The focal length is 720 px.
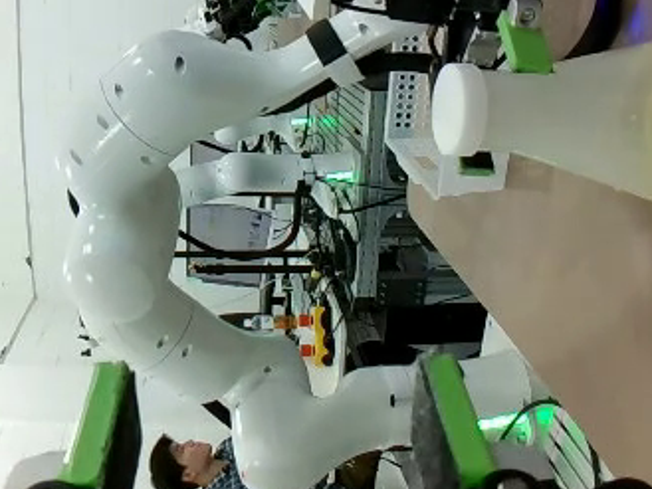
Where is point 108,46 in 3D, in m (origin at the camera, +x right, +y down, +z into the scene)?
(-1.325, -1.211, 4.141)

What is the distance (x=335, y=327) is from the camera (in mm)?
2126

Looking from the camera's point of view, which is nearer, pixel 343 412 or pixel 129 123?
pixel 129 123

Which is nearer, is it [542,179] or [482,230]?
[542,179]

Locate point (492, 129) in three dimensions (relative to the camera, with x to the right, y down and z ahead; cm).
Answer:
(9.2, -6.2, 38.3)

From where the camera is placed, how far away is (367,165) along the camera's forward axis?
6.113ft

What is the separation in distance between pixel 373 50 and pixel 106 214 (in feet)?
0.958

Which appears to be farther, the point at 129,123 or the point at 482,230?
the point at 482,230

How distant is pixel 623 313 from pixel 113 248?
0.450 m

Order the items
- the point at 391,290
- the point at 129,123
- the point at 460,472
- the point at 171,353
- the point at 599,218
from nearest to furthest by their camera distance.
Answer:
the point at 460,472 < the point at 599,218 < the point at 129,123 < the point at 171,353 < the point at 391,290

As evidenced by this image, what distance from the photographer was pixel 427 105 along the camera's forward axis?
2.780ft

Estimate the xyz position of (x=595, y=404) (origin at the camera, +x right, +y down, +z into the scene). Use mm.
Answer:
(215, 128, 536)

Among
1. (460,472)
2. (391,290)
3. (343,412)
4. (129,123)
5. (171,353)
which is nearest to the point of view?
(460,472)

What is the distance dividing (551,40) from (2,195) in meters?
4.323

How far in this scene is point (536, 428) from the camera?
2.889 ft

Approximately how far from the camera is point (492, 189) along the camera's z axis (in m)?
0.712

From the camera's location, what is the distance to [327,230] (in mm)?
2353

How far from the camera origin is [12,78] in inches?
158.13

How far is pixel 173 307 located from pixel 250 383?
157mm

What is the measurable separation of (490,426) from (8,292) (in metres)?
4.339

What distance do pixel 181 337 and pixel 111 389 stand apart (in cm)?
64.7

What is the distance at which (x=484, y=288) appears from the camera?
2.516 feet

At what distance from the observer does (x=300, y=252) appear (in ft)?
8.293
